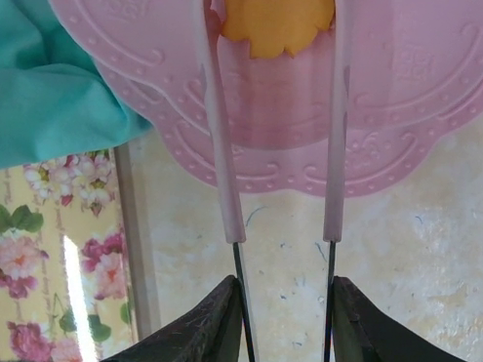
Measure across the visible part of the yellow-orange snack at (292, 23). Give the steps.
True span ≈ 4.0 cm
Edges: (221, 23), (332, 23)
Span in the image = 332 − 221 = 111 px
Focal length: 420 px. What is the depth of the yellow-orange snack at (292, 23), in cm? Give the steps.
Distance from the camera = focal length × true span / span in the image = 420 × 4.0 / 111 = 15.1 cm
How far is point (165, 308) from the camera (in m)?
0.294
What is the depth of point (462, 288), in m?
0.278
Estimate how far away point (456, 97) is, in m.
0.157
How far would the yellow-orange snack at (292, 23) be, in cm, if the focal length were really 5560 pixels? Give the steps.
Distance from the camera = focal length × true span / span in the image = 5560 × 4.0 / 111 = 200.4 cm
